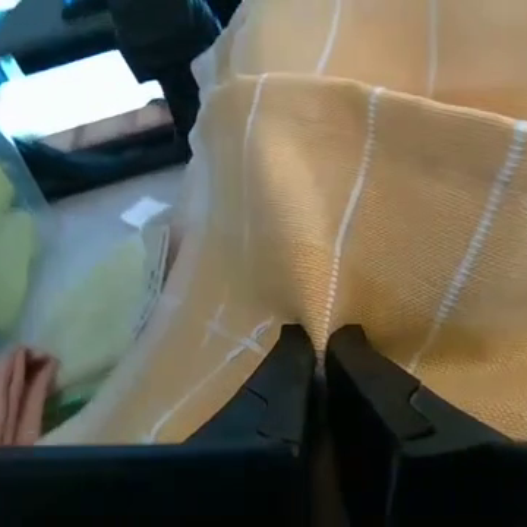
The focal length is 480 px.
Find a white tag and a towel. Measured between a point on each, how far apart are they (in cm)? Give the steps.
White tag: pixel (148, 207), depth ≈ 44.7 cm
Towel: pixel (451, 183), depth ≈ 10.5 cm
Gap across the image ≈ 16.3 cm
Depth gap = 44.7 - 10.5 = 34.2 cm
Total distance = sqrt(gap across the image^2 + depth gap^2) = sqrt(16.3^2 + 34.2^2) = 37.9 cm
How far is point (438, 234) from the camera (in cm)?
10.6
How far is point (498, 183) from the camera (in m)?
0.103
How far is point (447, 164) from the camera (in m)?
0.105
